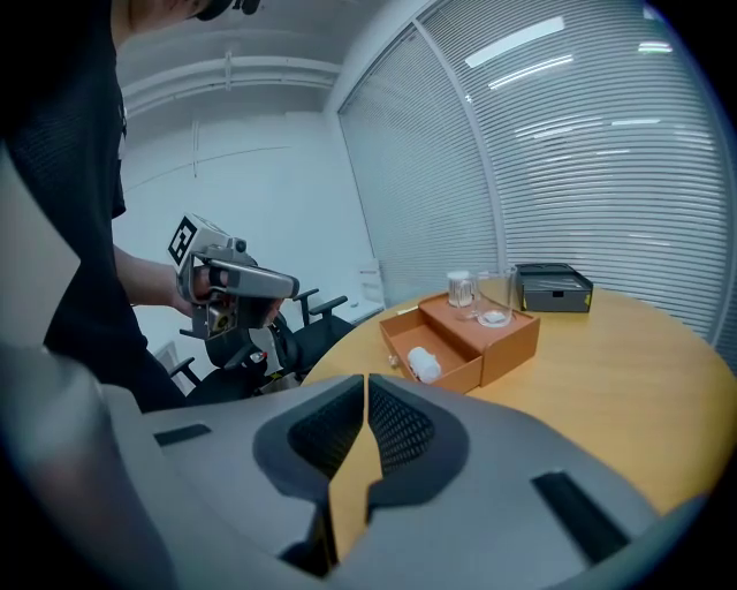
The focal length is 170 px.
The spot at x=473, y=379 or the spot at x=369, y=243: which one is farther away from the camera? The spot at x=369, y=243
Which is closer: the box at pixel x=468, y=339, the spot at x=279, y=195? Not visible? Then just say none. The box at pixel x=468, y=339
